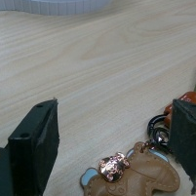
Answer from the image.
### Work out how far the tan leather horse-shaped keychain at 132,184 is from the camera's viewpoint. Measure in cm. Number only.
11.9

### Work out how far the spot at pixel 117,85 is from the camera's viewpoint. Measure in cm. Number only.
17.9

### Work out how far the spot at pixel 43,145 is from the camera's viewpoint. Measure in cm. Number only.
7.6

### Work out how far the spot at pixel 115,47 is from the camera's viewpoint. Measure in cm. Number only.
21.5

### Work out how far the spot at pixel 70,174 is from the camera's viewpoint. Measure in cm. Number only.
12.5

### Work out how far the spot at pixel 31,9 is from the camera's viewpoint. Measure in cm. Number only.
24.1

